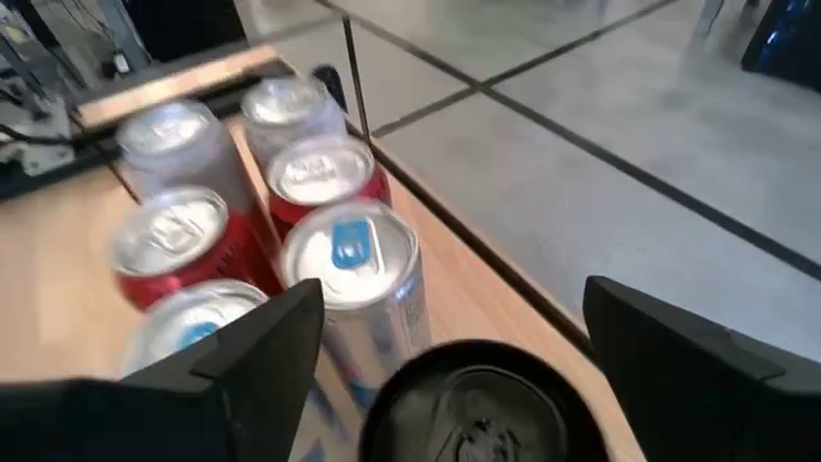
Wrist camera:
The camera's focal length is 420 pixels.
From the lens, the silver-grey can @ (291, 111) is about 26 centimetres away.
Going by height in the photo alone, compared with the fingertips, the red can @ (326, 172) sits higher.
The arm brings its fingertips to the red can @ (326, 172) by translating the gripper 5 centimetres left, 1 centimetre up and 11 centimetres forward.
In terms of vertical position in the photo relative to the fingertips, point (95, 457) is further down.
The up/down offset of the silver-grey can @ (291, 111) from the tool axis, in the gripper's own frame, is 3 centimetres up.
